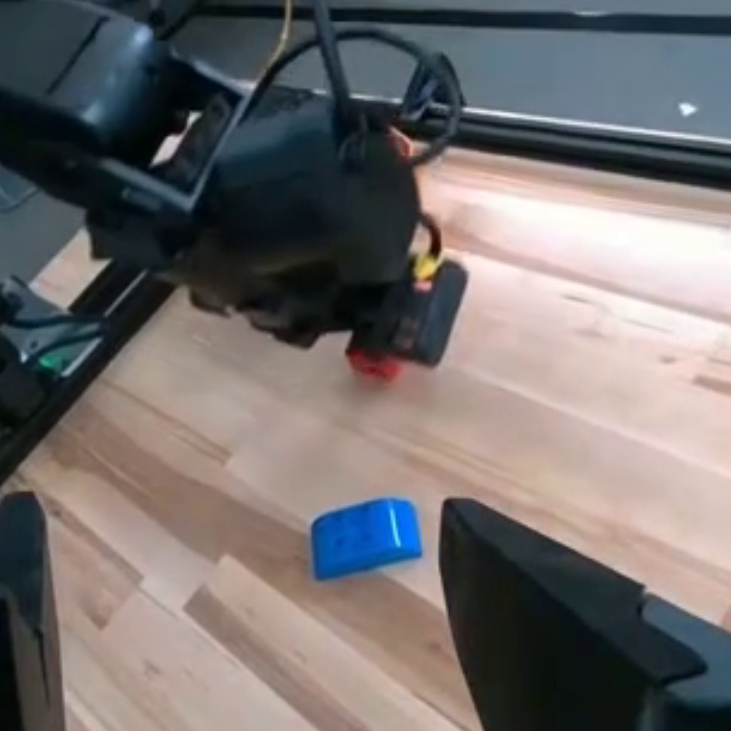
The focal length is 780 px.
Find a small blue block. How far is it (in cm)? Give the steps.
Position in the image: (370, 530)
Edges: (313, 549), (418, 523)
Apparent size = sqrt((418 - 313)^2 + (549 - 523)^2) = 108 px
Actual size: about 6.1 cm
Distance from the camera = focal length * actual size / apparent size = 780 * 6.1 / 108 = 44.1 cm
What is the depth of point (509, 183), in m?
0.571
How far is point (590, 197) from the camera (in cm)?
52.9
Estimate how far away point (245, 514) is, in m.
0.503
